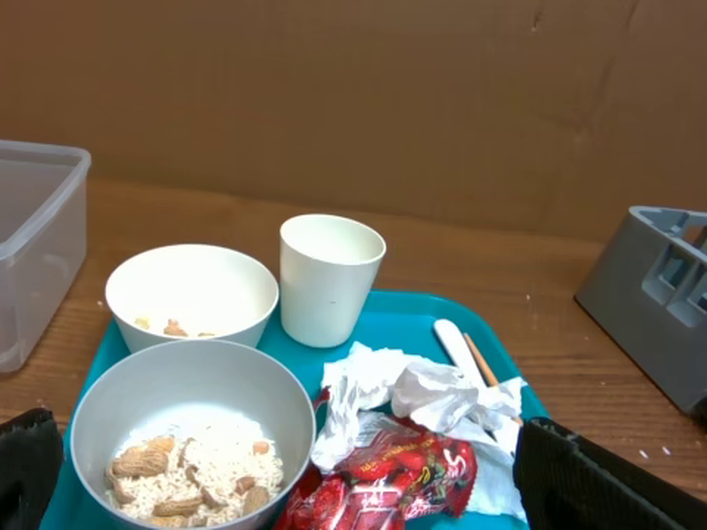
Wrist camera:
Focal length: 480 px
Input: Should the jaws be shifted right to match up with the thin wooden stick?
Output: Yes
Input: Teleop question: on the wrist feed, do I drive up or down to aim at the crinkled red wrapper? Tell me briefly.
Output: Down, in its own frame.
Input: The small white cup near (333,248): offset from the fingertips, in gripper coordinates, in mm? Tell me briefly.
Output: Move the gripper 35mm to the right, 83mm down and 278mm forward.
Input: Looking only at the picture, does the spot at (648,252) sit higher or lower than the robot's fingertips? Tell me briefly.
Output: In the picture, the spot at (648,252) appears higher than the robot's fingertips.
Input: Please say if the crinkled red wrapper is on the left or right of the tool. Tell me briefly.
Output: Right!
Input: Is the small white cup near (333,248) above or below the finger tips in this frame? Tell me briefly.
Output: The small white cup near (333,248) appears above the finger tips in the frame.
